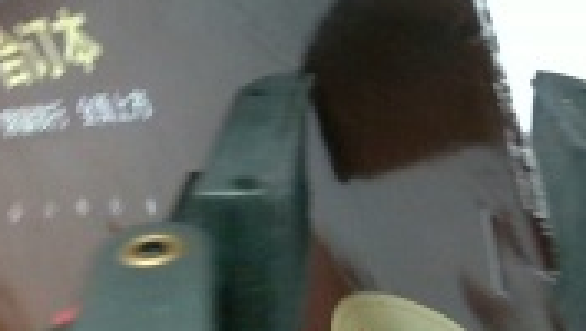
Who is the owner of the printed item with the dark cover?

The photo cannot show who owns the printed item.

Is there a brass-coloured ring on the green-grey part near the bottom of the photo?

Yes, a brass-coloured ring is visible on that part.

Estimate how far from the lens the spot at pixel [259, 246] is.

Somewhere near 0.076 m.

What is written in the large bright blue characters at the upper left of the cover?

Those large characters are yellow, not blue.

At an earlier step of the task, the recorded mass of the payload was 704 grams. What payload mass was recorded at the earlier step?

The recorded payload mass was 704 grams.

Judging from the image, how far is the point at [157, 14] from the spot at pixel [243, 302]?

The distance is about 0.089 m.

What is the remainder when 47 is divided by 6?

The remainder is 5.

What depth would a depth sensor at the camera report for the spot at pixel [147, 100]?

0.160 m or so.

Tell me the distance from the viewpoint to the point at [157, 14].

The point at [157, 14] sits about 0.151 m away.

